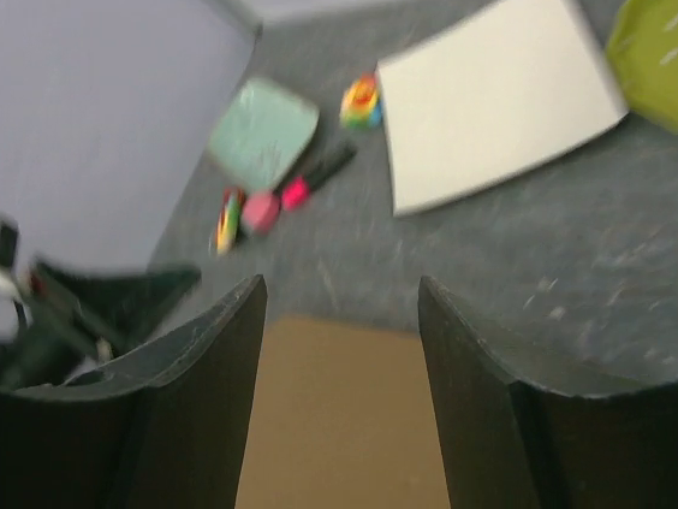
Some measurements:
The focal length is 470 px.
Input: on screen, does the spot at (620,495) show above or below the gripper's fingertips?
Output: In the picture, the spot at (620,495) is below the gripper's fingertips.
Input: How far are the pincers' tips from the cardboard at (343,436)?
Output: The cardboard at (343,436) is 245 mm away.
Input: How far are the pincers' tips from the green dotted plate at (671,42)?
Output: The green dotted plate at (671,42) is 389 mm away.
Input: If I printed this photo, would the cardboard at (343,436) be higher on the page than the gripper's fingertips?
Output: No.
